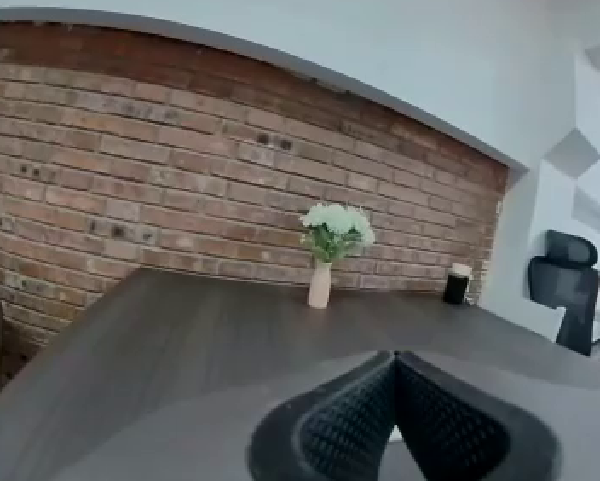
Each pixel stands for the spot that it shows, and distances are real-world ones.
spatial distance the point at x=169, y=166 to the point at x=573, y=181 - 1.834 m
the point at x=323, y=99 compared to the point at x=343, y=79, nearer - the point at x=343, y=79
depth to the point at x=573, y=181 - 0.844 m
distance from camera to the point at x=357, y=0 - 0.611 m
